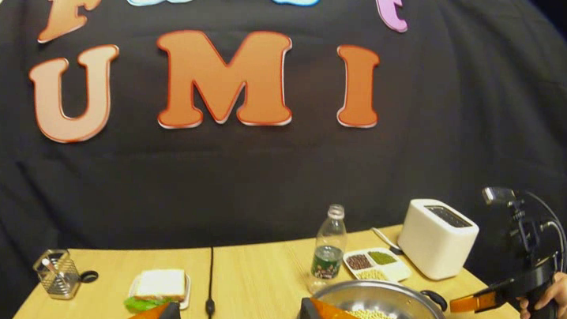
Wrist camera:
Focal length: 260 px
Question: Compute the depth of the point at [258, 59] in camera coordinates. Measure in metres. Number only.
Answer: 0.565

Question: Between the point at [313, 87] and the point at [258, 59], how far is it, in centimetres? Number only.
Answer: 15.7

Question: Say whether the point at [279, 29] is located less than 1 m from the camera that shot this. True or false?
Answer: True

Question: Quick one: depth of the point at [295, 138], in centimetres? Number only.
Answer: 64.1

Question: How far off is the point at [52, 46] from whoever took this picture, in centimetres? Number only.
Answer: 38.4

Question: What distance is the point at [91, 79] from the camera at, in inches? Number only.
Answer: 18.1

